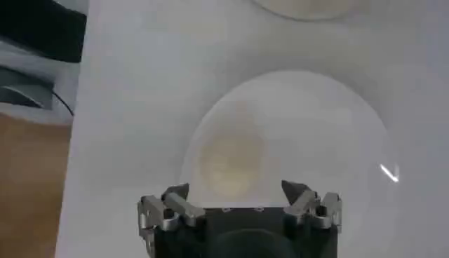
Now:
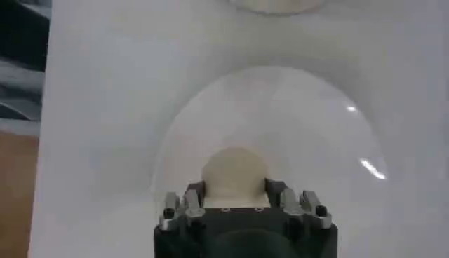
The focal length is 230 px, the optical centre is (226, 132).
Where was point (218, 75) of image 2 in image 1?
[243, 77]
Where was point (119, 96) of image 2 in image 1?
[148, 92]
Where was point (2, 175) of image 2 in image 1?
[11, 160]
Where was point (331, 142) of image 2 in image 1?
[348, 147]
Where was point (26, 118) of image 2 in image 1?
[39, 106]
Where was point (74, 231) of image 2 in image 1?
[101, 219]
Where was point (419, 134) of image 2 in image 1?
[432, 143]
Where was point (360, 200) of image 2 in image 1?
[372, 204]
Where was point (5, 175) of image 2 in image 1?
[14, 160]
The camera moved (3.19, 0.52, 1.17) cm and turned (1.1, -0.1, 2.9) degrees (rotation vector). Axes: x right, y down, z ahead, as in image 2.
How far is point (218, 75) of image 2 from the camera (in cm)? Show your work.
Same point in image 1: (243, 77)
Lens distortion: small
With the camera's turn undone = (243, 77) rotated by (-1.1, 0.1, -2.9) degrees = (241, 81)
Parallax in x = 241 - 218 = 23 px
Pixels from centre = 241 - 226 = 15 px
Depth = (focal length * move right - pixels from centre * move ahead) / parallax = (230 * 3.19 - 15 * 1.17) / 23 = (733.7 - 17.55) / 23 = 716.15 / 23 = 31.1 cm
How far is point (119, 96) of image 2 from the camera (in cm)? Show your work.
Same point in image 1: (148, 92)
Lens distortion: small
With the camera's turn undone = (148, 92) rotated by (-1.1, 0.1, -2.9) degrees = (147, 101)
Parallax in x = 147 - 119 = 28 px
Pixels from centre = 147 - 226 = -79 px
Depth = (focal length * move right - pixels from centre * move ahead) / parallax = (230 * 3.19 - (-79) * 1.17) / 28 = (733.7 - (-92.43)) / 28 = 826.13 / 28 = 29.5 cm
